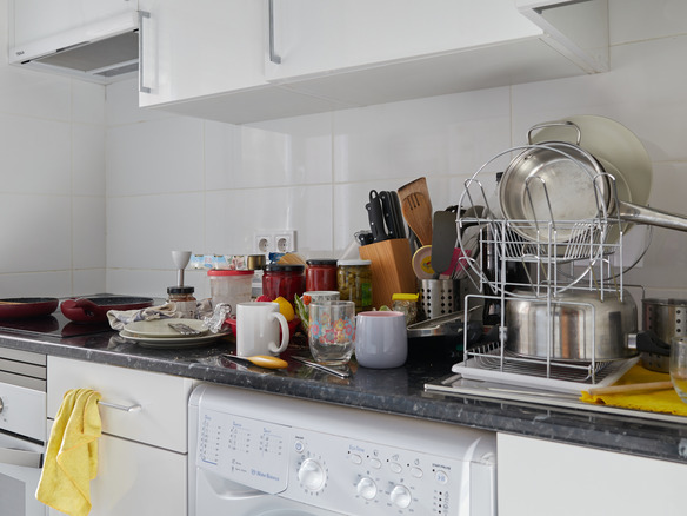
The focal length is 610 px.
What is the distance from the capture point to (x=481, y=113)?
148 centimetres

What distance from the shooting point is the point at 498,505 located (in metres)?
0.81

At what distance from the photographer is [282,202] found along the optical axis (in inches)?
73.3

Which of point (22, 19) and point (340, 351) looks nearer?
point (340, 351)

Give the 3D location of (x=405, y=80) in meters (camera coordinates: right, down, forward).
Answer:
(0.14, -0.41, 1.39)

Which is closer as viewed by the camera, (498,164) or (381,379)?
(381,379)

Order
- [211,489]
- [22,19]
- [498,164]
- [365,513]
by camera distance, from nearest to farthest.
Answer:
1. [365,513]
2. [211,489]
3. [498,164]
4. [22,19]

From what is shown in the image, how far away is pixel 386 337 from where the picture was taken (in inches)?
42.1

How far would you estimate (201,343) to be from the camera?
52.2 inches

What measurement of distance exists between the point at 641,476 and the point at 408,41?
872 millimetres

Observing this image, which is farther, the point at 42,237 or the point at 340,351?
the point at 42,237

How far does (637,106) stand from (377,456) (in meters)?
0.93

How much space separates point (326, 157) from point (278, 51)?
425 mm

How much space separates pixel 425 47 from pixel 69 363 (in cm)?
101

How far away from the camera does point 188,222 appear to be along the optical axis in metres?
2.10

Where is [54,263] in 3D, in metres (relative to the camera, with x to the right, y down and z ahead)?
(-1.04, 0.02, 2.21)

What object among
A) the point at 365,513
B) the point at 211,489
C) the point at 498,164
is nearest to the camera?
the point at 365,513

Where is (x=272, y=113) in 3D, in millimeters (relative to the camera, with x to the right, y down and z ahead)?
(-209, -425, 1790)

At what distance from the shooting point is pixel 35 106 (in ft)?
7.03

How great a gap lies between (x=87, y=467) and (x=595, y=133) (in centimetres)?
123

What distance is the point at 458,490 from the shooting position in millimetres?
819

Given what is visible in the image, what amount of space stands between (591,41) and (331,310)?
29.5 inches

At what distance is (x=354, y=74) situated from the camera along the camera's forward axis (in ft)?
4.41
